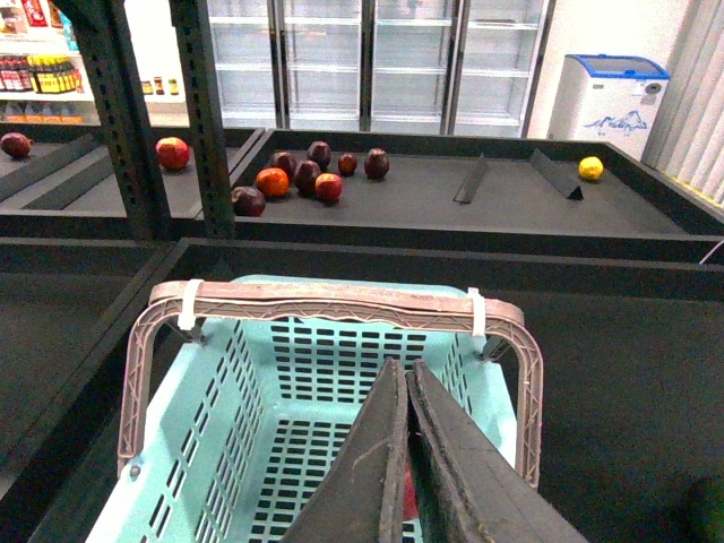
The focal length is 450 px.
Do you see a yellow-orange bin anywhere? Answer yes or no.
No

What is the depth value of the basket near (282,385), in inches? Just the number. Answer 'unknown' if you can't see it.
23.3

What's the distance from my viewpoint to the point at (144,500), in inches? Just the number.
12.3

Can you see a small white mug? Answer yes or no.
No

